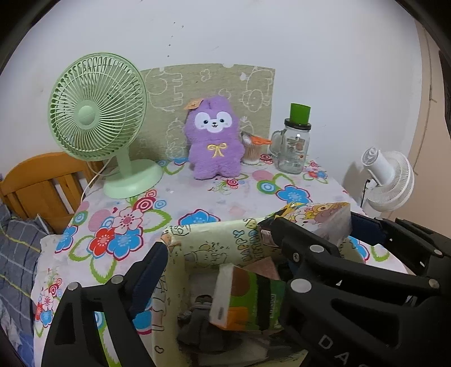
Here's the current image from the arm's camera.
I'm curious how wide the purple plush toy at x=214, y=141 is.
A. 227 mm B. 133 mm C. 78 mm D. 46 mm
B.
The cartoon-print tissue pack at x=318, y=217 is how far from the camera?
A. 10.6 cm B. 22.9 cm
A.
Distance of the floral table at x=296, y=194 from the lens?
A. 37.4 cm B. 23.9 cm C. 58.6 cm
A.
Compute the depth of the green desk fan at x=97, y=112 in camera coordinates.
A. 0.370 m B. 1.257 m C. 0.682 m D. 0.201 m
D.
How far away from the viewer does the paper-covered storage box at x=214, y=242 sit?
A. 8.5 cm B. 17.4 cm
B.
